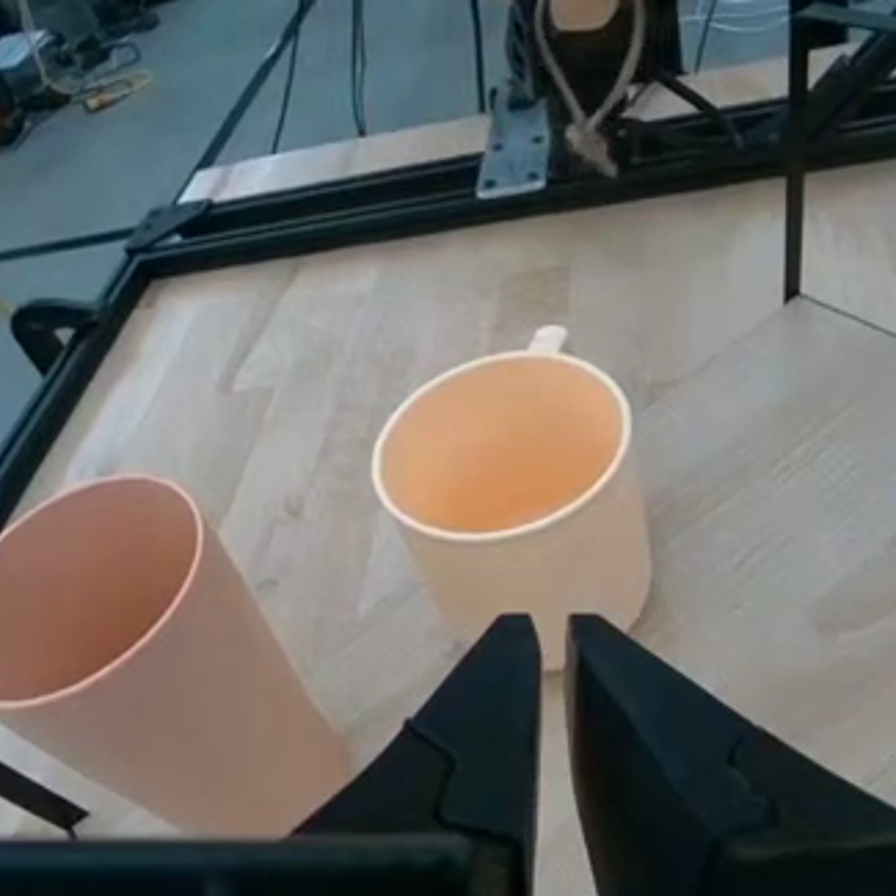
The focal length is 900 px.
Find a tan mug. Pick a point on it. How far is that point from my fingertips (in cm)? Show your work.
Where the fingertips would meet: pixel (553, 661), depth: about 11.0 cm
Tan mug: pixel (128, 561), depth: about 27.4 cm
Ahead = object depth - fingertip depth = 27.4 - 11.0 = 16.4 cm
Right of the fingertips: about -11.5 cm
Down from the fingertips: about -0.2 cm
Total distance = sqrt(ahead^2 + right^2 + down^2) = sqrt(16.4^2 + (-11.5)^2 + (-0.2)^2) = 20.0 cm
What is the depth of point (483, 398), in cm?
32.4
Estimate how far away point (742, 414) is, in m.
0.395
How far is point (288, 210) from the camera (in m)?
0.721
